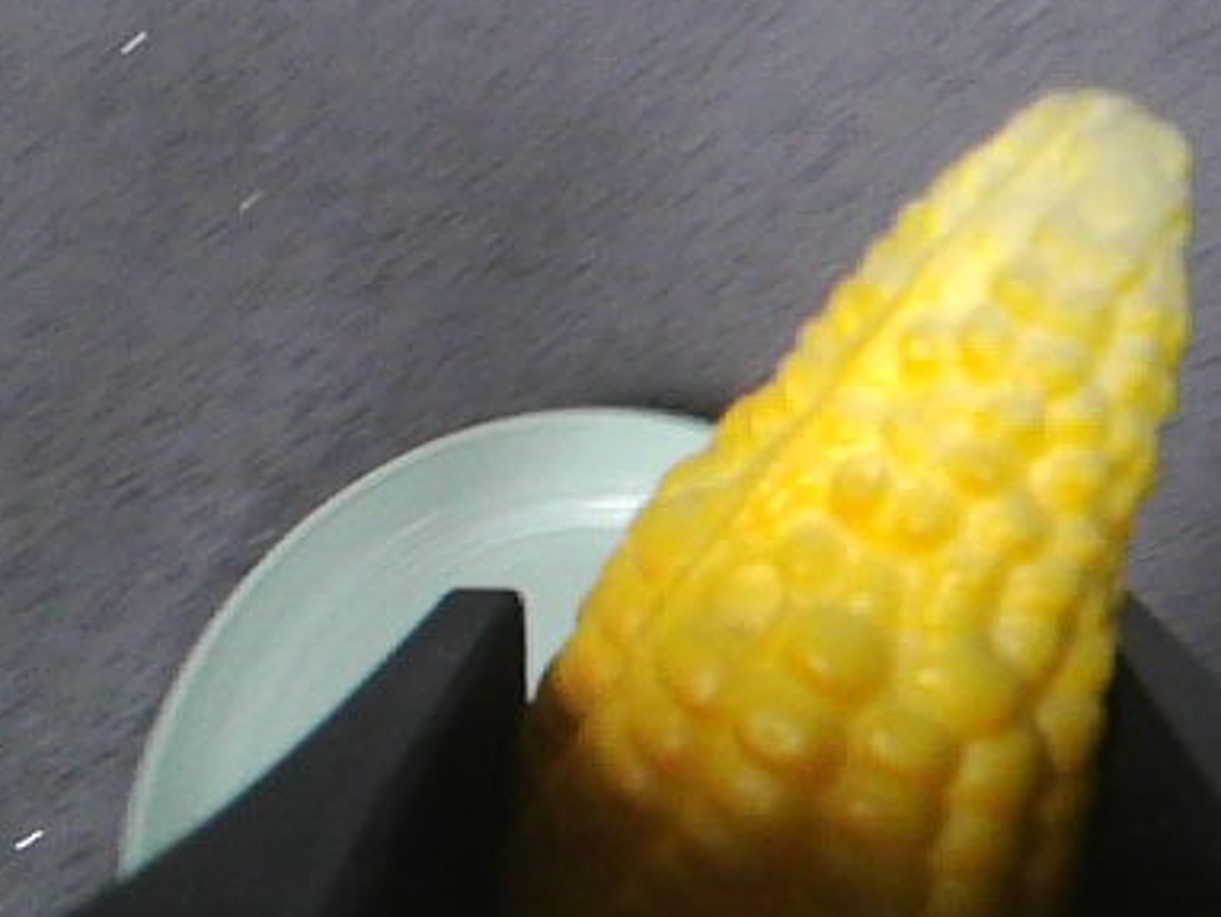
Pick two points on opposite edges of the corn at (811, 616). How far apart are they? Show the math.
Physical size ≈ 3.5 cm
Edges: (604, 574), (1108, 678)
Size in pixels = √((1108 − 604)² + (678 − 574)²) = 515 px
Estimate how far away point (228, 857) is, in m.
0.081
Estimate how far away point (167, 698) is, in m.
0.403
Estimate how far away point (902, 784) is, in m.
0.088
